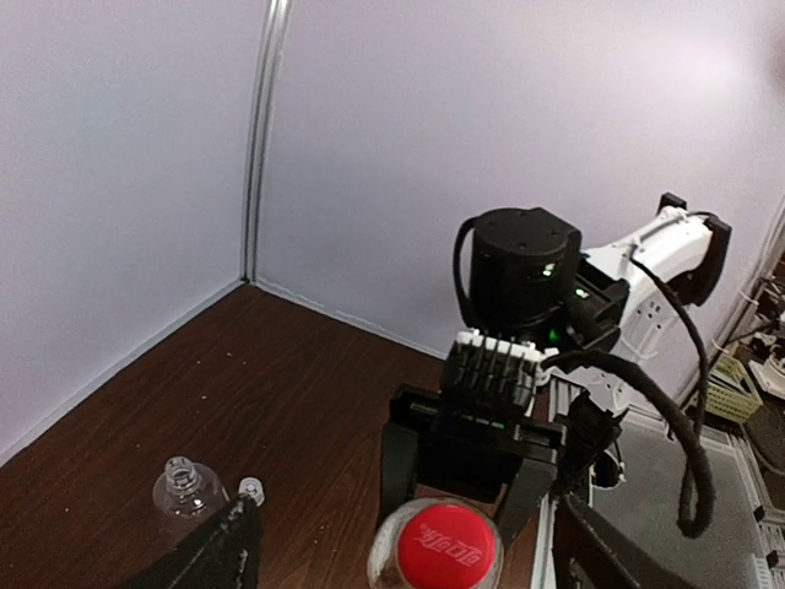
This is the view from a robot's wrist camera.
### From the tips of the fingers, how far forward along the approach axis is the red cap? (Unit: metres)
0.008 m.

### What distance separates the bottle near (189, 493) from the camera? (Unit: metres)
0.311 m.

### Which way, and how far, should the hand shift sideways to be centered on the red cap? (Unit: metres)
Right 0.012 m.

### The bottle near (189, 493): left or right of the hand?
Left.

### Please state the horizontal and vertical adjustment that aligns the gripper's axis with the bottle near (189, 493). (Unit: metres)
Left 0.195 m, down 0.194 m.

